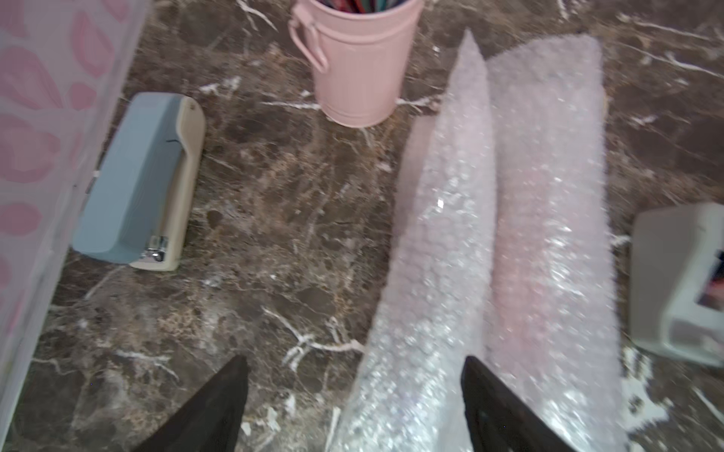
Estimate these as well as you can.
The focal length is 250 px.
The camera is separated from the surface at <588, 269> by 0.171 meters.
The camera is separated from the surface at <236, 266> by 0.236 meters.
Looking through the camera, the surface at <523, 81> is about 0.191 meters away.
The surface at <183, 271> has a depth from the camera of 0.235 meters.
